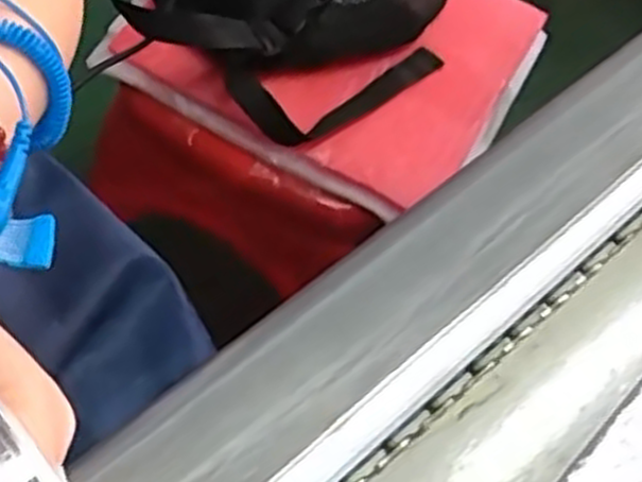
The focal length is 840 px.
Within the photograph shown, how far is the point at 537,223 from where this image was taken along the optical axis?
11.72 inches

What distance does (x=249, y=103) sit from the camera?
2.068ft

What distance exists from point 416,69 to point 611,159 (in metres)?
0.382

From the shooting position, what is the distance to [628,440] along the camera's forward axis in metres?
0.374

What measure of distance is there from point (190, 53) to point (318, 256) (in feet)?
0.621

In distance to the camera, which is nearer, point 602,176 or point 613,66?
point 602,176

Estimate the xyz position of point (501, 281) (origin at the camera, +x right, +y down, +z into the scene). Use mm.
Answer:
(56, 12, 282)

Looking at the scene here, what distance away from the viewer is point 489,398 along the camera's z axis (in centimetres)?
38.2

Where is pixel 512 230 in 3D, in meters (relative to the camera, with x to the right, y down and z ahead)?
(0.062, -0.005, 0.293)

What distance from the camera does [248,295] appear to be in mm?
714

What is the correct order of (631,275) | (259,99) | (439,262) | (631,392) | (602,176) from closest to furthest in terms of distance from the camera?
1. (439,262)
2. (602,176)
3. (631,392)
4. (631,275)
5. (259,99)

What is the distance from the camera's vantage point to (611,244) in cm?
30.6

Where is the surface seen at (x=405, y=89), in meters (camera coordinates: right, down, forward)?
(0.065, -0.120, 0.669)

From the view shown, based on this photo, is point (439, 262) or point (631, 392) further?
point (631, 392)

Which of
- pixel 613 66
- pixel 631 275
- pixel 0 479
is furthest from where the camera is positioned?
pixel 631 275

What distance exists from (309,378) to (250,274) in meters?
0.464

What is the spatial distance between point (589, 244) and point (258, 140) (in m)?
0.378

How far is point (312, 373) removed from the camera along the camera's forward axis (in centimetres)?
25.1

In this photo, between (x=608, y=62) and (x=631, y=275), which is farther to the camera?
(x=631, y=275)

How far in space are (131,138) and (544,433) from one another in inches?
16.87

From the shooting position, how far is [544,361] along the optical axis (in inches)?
15.60

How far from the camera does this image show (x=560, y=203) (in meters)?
0.303

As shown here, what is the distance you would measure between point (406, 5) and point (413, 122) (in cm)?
9.6
